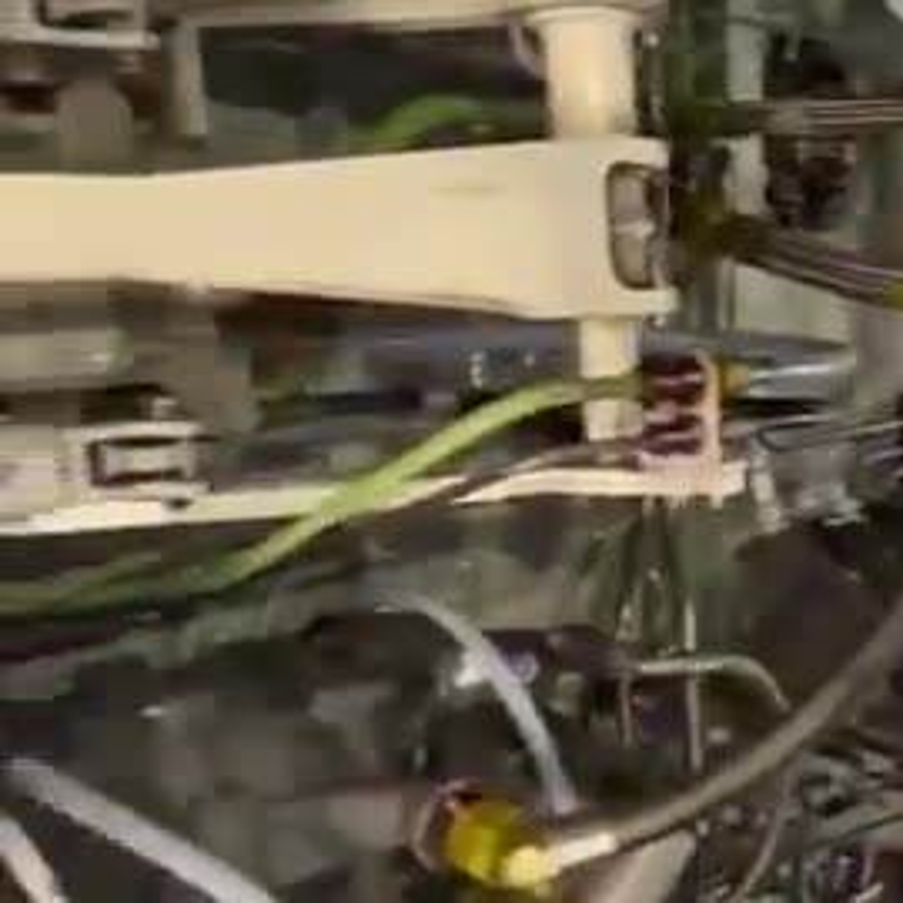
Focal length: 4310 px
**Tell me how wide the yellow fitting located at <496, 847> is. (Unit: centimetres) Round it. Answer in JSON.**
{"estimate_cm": 4}

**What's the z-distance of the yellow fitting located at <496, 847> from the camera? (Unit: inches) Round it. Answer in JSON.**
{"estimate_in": 86}

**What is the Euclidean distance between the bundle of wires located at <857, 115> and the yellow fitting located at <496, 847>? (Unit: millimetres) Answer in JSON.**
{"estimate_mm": 483}

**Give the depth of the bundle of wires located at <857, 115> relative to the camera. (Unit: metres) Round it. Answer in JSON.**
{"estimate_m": 2.40}

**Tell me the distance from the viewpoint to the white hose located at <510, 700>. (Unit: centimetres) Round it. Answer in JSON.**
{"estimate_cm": 232}

